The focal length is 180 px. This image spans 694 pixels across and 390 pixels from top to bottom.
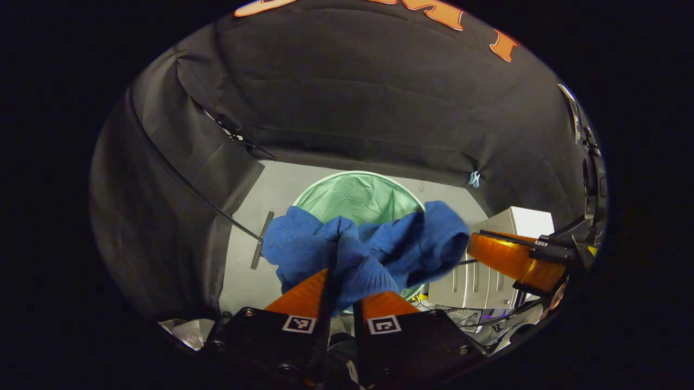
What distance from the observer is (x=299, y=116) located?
655mm

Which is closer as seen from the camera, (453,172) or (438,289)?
(438,289)

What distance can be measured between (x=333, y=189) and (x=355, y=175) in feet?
0.260

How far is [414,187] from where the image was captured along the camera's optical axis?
1046mm

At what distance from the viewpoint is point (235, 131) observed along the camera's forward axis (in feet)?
2.226

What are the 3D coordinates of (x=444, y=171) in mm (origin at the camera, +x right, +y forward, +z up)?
(621, 976, 191)

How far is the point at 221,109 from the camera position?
1.730ft

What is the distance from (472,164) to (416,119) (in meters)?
0.560

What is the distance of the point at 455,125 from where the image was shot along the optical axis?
62.5 cm

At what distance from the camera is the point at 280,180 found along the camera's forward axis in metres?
0.936

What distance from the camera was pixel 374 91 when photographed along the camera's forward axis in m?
0.528

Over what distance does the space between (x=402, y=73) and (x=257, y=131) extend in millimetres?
711

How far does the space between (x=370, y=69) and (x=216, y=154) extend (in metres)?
0.787

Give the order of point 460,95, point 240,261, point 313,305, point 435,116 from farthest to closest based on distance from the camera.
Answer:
1. point 240,261
2. point 435,116
3. point 460,95
4. point 313,305

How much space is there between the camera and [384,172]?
102.9cm

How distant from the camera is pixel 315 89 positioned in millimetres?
523

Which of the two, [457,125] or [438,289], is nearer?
[438,289]

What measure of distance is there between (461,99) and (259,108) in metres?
0.855

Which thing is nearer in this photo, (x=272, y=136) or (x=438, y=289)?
(x=438, y=289)

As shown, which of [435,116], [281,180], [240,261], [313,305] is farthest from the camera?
[281,180]

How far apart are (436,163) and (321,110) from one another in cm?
71.7

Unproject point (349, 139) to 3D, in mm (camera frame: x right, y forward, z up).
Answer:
(13, 788, 317)

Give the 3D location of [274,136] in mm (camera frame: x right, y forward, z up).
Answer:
(-365, 765, 350)
